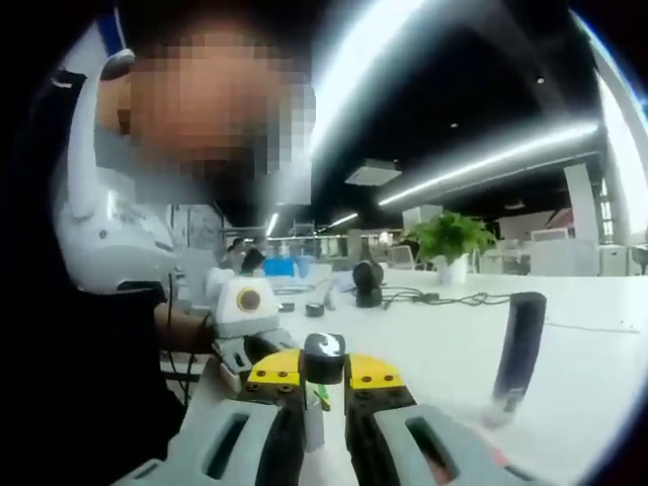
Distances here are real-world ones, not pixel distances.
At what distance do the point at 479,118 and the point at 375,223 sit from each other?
3.59 m

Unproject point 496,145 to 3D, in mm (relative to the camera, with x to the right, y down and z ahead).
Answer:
(2772, -1800, 2535)

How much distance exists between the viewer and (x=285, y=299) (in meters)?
0.82

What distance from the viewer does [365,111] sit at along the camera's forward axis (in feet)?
7.80

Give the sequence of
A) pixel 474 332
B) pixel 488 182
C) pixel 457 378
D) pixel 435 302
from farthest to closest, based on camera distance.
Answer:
1. pixel 488 182
2. pixel 435 302
3. pixel 474 332
4. pixel 457 378

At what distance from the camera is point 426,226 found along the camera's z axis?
33.70 inches

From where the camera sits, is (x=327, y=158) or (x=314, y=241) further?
(x=314, y=241)

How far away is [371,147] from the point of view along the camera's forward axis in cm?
324.1

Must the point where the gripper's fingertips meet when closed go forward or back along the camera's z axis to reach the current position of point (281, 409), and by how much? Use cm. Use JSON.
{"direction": "back", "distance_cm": 7.1}

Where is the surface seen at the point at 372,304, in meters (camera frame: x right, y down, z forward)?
(0.115, 0.158, 0.622)

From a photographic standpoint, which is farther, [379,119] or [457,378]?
[379,119]

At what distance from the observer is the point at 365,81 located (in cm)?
182.9

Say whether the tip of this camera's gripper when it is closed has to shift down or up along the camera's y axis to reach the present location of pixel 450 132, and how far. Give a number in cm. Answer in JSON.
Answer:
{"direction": "up", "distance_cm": 186.3}

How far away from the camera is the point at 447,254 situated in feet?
2.57

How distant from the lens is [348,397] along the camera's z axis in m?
0.07

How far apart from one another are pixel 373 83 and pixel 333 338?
8.656 ft

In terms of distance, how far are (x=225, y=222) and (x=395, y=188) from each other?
4.26m

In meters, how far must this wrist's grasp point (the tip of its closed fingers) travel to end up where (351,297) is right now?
0.68

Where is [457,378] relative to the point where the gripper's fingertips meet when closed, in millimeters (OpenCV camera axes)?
(142, 103, 73)

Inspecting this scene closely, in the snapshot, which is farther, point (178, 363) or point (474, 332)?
point (178, 363)

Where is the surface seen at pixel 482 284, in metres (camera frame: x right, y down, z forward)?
(0.632, 0.140, 0.749)

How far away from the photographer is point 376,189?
492.3 cm

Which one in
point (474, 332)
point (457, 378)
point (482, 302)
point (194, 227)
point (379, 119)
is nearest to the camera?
point (457, 378)

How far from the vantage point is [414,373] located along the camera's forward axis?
238 mm

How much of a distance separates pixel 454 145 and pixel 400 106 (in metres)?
1.32

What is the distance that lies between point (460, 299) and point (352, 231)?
5073mm

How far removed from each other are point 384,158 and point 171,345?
3944 mm
